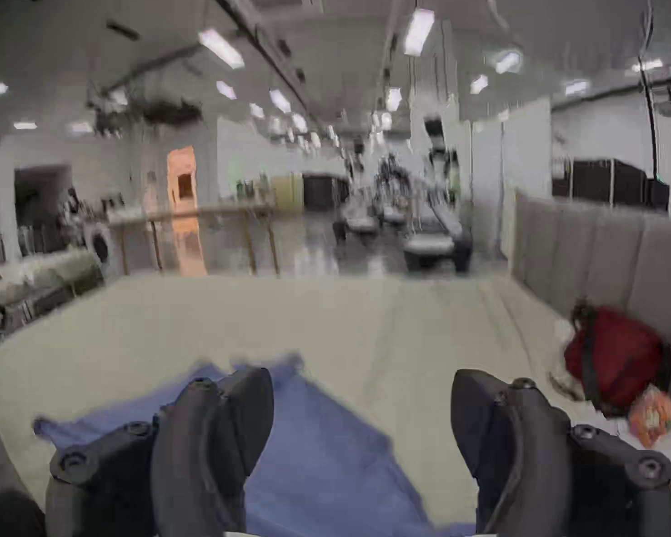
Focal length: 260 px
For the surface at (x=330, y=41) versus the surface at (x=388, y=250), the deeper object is the surface at (x=330, y=41).
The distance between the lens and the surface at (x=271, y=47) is 535 cm.
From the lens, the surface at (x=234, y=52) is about 331 cm away.
